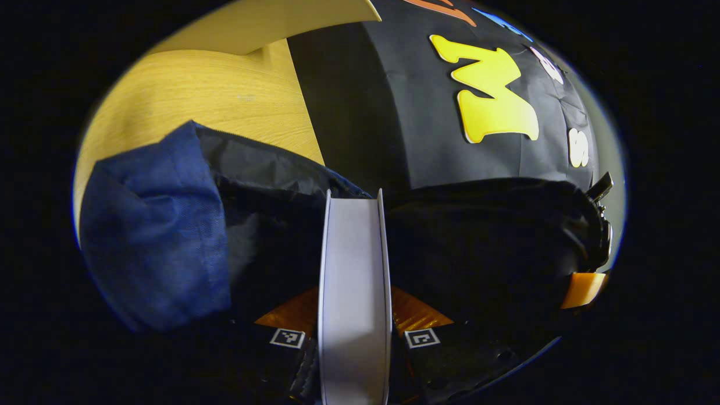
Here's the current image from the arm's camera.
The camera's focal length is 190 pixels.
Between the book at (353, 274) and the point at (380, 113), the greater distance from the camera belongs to the point at (380, 113).
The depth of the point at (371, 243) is 108 millimetres.
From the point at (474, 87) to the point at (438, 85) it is 109 millimetres.
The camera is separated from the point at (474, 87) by 304 millimetres.
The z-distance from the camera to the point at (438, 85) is 310 millimetres.
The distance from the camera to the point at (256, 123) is 196 millimetres.
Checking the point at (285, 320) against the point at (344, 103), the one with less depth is the point at (285, 320).
